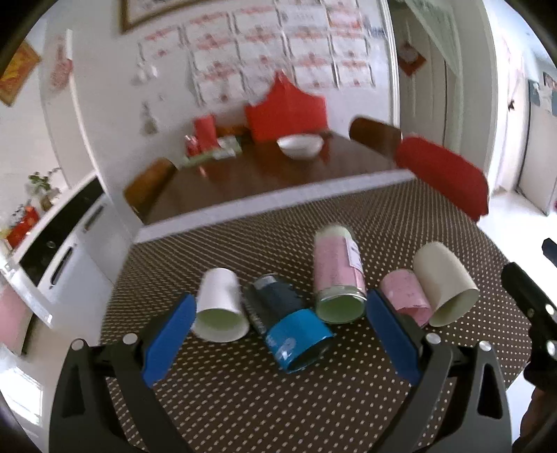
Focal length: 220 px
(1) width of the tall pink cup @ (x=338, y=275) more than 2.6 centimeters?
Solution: yep
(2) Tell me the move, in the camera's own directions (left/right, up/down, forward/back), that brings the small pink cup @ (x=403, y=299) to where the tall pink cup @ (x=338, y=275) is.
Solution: 6.6 centimeters to the left, 2.4 centimeters up, 3.6 centimeters forward
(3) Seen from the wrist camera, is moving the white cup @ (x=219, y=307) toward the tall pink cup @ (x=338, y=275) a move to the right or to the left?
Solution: right
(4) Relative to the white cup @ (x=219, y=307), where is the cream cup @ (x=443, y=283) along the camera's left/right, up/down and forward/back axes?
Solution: 24.8 centimeters to the right, 2.3 centimeters up, 2.8 centimeters back
